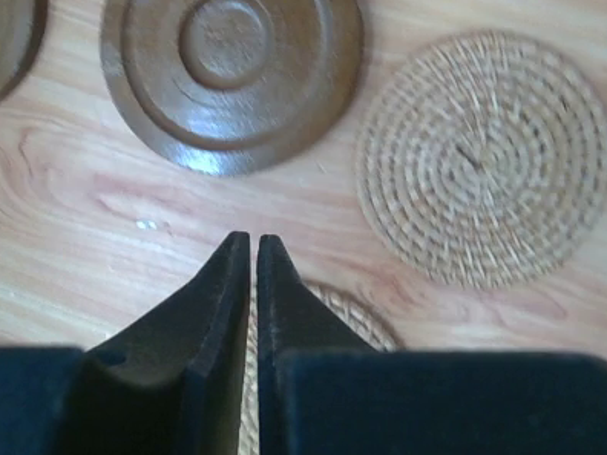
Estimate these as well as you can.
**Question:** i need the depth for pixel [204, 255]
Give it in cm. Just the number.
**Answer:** 26.7

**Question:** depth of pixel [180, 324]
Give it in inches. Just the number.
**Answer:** 3.5

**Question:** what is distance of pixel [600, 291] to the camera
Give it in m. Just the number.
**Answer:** 0.241

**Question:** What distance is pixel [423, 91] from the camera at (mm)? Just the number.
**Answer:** 236

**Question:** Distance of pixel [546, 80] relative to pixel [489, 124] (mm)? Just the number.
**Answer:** 27

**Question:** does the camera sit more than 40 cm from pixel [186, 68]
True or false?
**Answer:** False.

